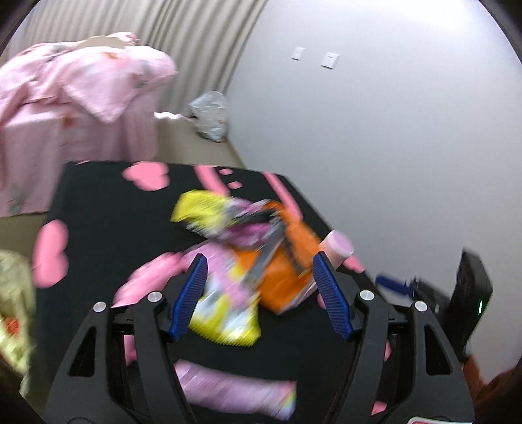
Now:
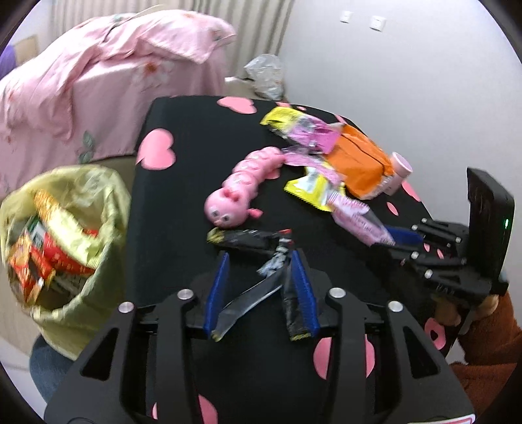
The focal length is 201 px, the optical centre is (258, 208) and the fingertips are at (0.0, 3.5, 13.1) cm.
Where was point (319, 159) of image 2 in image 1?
[230, 262]
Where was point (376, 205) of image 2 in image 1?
[305, 308]
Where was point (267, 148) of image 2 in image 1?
[162, 257]
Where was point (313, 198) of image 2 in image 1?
[211, 328]
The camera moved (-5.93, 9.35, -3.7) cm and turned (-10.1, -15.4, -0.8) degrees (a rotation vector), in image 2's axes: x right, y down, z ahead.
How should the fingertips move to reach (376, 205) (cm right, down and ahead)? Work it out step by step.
In image 1: (305, 308)
Lens distortion: too large to triangulate
Depth: about 28.0 cm
Right of the camera: about 18.8 cm
Down from the camera: about -0.4 cm
From the fingertips = (right, down, depth) - fingertips = (18.8, -0.4, 28.0) - (0.0, 3.5, 13.1) = (18.8, -3.9, 14.9) cm
Between the fingers? no
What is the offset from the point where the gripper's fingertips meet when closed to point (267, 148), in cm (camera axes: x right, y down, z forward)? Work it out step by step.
In image 1: (162, 257)
Lens distortion: too large to triangulate
Depth: about 24.6 cm
Right of the camera: about 1.1 cm
Down from the camera: about -7.5 cm
From the fingertips = (right, down, depth) - fingertips = (1.1, -7.5, 24.6) - (0.0, 3.5, 13.1) = (1.1, -11.0, 11.5) cm
Between the fingers? no
